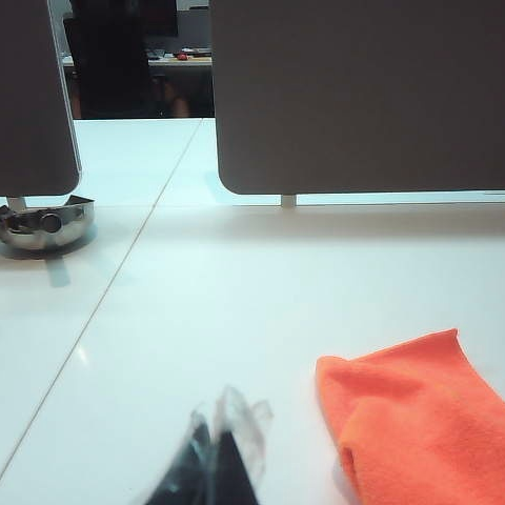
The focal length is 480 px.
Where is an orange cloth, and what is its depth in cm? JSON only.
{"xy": [425, 436], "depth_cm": 29.4}
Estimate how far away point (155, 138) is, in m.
1.167
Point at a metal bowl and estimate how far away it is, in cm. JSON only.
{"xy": [49, 228], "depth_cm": 55.2}
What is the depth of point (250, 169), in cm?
68.2
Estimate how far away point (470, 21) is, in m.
0.594
